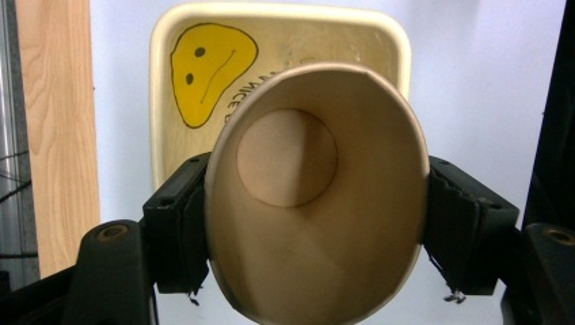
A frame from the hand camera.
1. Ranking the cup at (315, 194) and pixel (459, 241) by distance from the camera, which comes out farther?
The cup at (315, 194).
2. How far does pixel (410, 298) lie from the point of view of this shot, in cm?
36.0 cm.
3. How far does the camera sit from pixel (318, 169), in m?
0.163 m.
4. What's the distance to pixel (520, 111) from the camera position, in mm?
321 mm.
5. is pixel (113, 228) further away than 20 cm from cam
No.
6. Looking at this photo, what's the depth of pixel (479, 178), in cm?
33.4 cm.
